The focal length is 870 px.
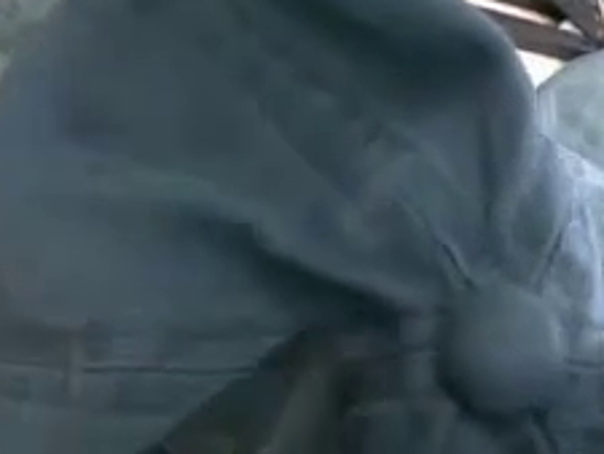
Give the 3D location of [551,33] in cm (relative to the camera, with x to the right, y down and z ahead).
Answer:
(22.5, -17.3, 75.7)

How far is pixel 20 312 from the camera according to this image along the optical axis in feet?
0.394

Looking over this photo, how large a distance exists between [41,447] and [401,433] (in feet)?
0.161

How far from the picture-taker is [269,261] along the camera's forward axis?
0.109 meters

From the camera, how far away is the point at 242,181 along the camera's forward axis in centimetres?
11.4

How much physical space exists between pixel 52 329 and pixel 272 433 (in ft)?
0.165

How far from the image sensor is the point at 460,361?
9.6 cm

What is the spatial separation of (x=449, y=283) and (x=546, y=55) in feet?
2.307

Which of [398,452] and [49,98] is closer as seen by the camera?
[398,452]

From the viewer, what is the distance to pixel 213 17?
0.118 meters

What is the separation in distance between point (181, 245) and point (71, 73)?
32 millimetres

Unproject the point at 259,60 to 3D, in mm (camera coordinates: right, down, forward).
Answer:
(-5, -22, 116)

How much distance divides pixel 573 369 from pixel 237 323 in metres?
0.041

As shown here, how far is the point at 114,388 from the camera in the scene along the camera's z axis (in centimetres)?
11.4

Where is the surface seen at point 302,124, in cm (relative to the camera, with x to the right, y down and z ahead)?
(0.0, -1.3, 11.3)

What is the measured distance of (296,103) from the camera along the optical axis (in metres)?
0.114

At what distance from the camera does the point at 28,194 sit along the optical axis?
0.405ft

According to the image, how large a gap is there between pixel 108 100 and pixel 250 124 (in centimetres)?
2.2

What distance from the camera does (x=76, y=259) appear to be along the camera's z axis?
0.387ft
